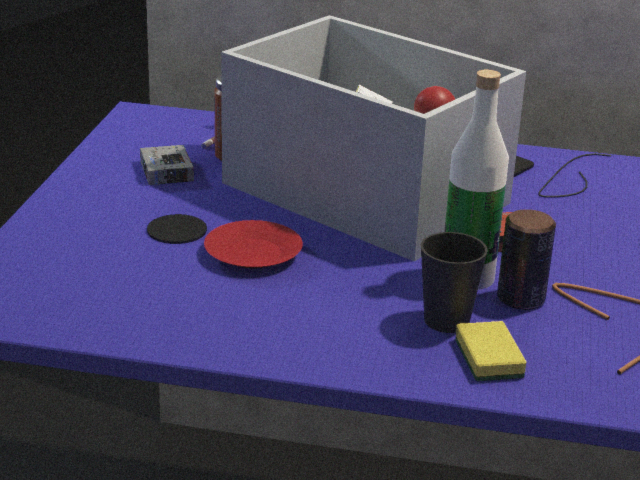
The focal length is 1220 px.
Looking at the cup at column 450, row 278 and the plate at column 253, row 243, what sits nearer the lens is the cup.
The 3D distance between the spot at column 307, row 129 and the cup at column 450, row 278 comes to 38 cm.
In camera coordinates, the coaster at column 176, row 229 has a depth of 180 cm.
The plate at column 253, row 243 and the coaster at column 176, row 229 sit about 12 cm from each other.
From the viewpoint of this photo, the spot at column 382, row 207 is 175 cm away.
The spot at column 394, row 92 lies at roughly 198 cm from the camera.
